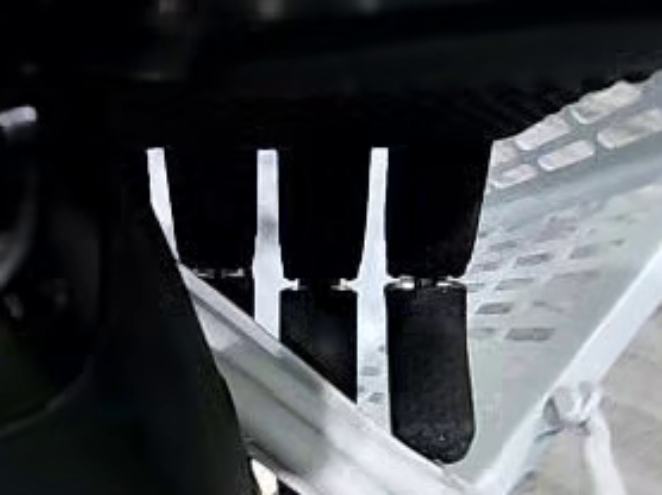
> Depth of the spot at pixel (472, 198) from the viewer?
Its depth is about 12.0 cm.
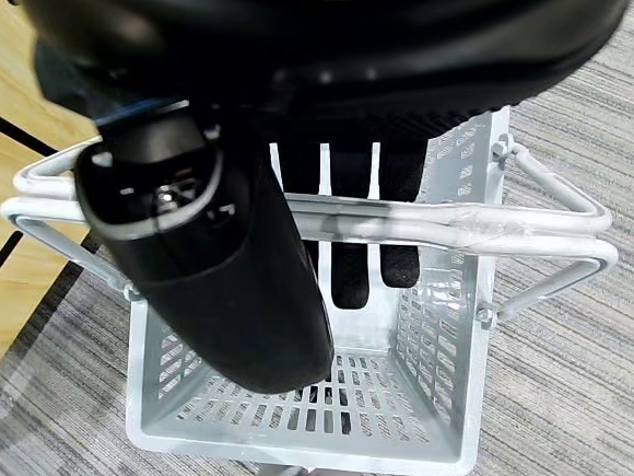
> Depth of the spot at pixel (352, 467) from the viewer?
Its depth is about 24.8 cm.
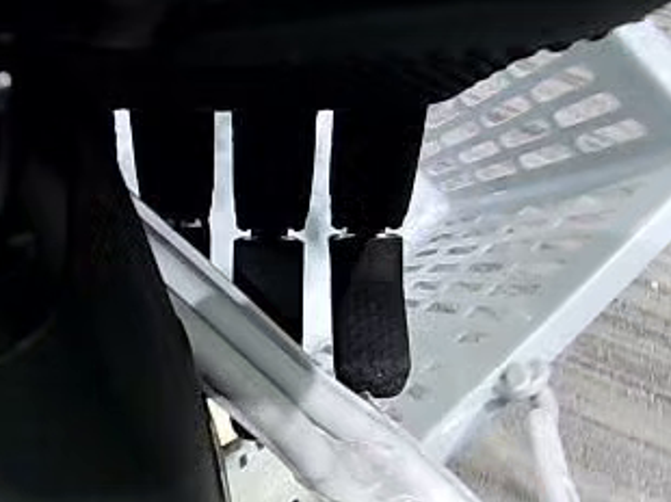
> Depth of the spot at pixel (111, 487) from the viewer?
Its depth is about 6.9 cm.
